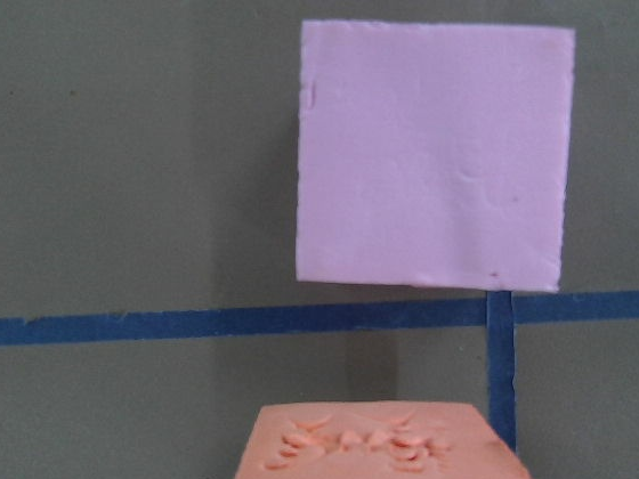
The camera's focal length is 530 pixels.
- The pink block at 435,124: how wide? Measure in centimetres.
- 6.1 cm
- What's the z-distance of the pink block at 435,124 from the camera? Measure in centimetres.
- 12.1 cm
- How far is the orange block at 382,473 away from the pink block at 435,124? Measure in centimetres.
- 7.8 cm
